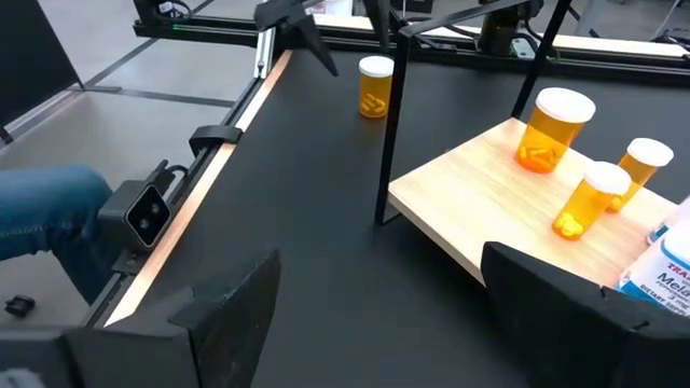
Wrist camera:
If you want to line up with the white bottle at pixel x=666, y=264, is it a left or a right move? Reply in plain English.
The side of the gripper that the white bottle at pixel x=666, y=264 is on is the right.

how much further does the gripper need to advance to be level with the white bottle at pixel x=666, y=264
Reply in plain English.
The forward distance from the fingertips along the gripper's pointing direction to the white bottle at pixel x=666, y=264 is 3.1 inches.

